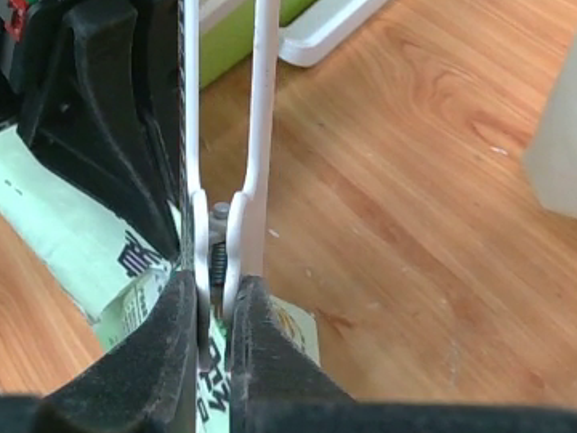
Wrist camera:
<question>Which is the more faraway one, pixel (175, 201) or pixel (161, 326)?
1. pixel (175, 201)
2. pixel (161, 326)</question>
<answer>1</answer>
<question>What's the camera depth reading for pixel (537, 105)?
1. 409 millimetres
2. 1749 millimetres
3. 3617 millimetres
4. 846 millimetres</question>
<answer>1</answer>
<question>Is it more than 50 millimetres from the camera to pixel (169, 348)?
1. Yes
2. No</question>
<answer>1</answer>
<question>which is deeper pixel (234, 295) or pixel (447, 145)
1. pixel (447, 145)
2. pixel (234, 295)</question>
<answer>1</answer>
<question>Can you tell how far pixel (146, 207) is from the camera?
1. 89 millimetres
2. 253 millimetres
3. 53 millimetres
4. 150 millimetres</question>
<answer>2</answer>
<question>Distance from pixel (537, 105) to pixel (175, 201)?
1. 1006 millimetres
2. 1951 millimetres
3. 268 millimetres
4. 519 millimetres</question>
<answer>3</answer>
